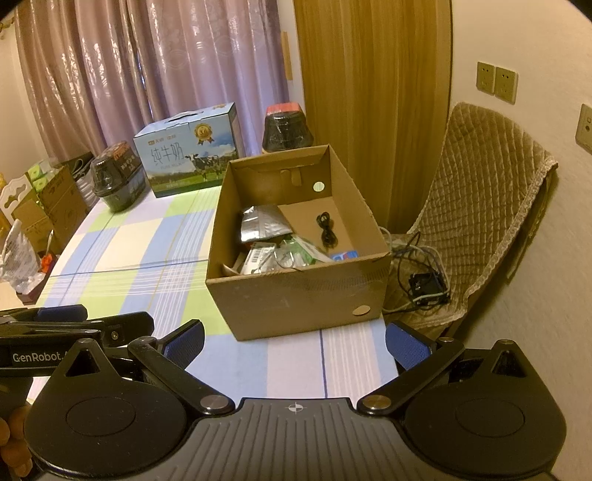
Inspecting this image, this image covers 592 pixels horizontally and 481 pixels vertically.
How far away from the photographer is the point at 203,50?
115.0cm

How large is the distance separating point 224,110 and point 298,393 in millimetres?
640

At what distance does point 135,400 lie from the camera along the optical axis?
0.051 meters

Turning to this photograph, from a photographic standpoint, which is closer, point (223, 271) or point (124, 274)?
point (223, 271)

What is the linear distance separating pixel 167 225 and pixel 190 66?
1.184m

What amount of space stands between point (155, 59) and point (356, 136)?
1.273 m

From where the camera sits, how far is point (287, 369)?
1.250ft

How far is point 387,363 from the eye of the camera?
0.364 metres

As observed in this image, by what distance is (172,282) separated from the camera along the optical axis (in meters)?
0.471

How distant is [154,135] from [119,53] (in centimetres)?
113.9

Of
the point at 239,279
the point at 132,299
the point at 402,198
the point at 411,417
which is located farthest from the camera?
the point at 402,198

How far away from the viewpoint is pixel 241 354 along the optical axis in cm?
40.3

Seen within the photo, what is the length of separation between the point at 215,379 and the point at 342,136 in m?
0.781

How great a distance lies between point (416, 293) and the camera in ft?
2.802

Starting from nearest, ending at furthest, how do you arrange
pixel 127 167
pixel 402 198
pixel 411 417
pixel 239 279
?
pixel 411 417 < pixel 239 279 < pixel 127 167 < pixel 402 198

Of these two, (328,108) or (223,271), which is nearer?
(223,271)

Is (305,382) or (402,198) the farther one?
(402,198)

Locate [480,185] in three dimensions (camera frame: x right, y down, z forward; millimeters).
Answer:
(525, -199, 634)

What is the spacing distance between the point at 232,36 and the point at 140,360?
1626mm

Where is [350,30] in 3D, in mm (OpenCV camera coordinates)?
(165, -647, 588)

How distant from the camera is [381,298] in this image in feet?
1.240

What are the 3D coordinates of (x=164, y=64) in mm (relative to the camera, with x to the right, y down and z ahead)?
(-716, -1075, 1156)

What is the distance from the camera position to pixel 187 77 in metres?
1.254
